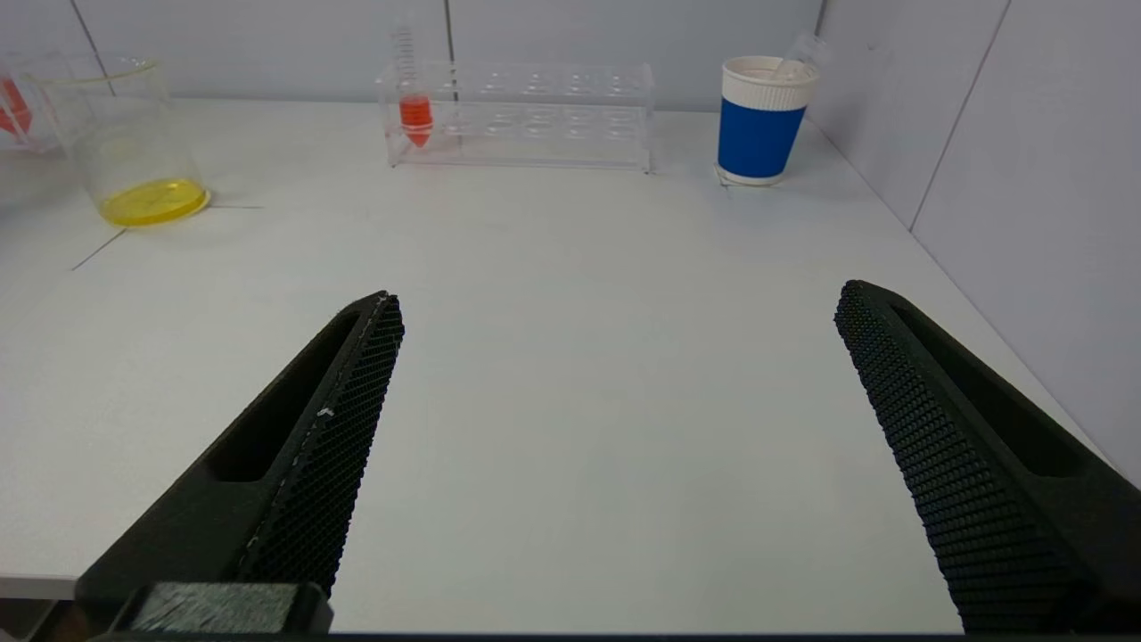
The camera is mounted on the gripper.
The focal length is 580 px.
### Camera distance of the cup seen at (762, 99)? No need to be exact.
45 cm.

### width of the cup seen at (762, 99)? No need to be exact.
6 cm.

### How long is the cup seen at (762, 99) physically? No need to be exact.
11 cm.

